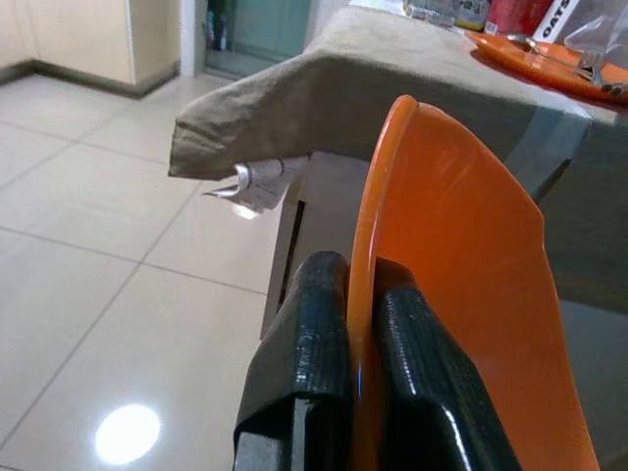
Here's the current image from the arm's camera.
Question: I need to know which is nearer the camera, pixel (614,174) or pixel (79,357). Reply in plain English.
Answer: Should be pixel (614,174).

Question: Quick one: depth of pixel (317,144)? Reply in plain English.
Answer: That's 0.361 m.

Question: Quick one: depth of pixel (284,151)? Reply in plain English.
Answer: Maybe 0.358 m.

Question: Looking at this photo, would you say pixel (597,237) is nearer to the camera than pixel (484,98)?
Answer: No

Question: depth from camera for pixel (44,396)
Reply in plain English.
Answer: That's 0.779 m.

